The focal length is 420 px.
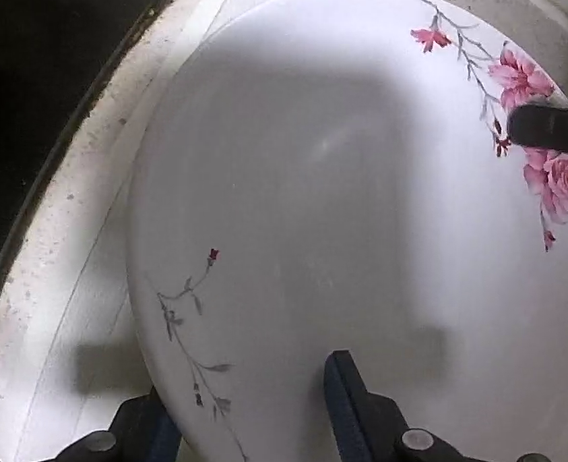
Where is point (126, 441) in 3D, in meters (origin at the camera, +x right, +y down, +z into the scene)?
(-0.036, 0.049, 0.083)

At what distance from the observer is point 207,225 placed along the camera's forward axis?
13.1 centimetres

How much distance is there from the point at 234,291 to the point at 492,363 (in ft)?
0.389

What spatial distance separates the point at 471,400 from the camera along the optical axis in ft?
0.506

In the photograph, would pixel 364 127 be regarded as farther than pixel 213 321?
Yes

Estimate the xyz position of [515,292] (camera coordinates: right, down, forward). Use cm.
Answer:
(10.8, 2.7, 17.0)

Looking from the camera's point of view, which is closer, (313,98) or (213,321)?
(213,321)

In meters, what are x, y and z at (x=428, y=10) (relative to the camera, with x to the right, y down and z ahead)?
(0.067, -0.101, 0.163)

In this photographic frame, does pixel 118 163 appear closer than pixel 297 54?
No

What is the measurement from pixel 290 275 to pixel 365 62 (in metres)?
0.094

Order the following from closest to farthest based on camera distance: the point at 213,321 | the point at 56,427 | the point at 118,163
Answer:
the point at 213,321 → the point at 56,427 → the point at 118,163

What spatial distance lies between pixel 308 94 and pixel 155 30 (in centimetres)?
11.2

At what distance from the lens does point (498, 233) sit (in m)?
0.175

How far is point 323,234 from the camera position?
0.164m

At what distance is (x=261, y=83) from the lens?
14.4 centimetres

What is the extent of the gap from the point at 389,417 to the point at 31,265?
16.2 centimetres

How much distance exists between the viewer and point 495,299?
170 millimetres

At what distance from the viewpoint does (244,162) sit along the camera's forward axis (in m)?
0.144

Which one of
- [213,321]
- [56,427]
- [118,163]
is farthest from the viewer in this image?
[118,163]

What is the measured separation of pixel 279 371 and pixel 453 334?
0.267ft

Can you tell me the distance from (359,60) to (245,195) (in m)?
0.076

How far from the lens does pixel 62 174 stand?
177 millimetres

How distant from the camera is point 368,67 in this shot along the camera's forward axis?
0.539ft
